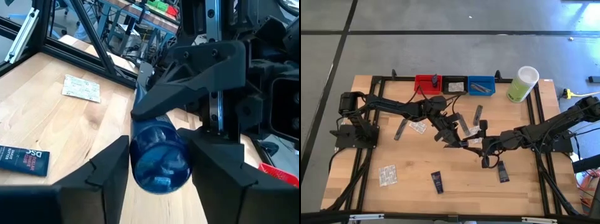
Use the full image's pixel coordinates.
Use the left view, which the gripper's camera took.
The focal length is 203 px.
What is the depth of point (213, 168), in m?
0.078
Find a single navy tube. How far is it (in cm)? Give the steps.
Position in the image: (156, 152)
Opposite edges: (131, 159), (187, 150)
Apparent size = √((187 - 131)² + (159 - 150)²) = 57 px
Physical size ≈ 2.7 cm
Distance from the camera = focal length × physical size / apparent size = 203 × 2.7 / 57 = 9.6 cm
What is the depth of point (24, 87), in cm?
43.4
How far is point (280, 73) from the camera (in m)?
0.144
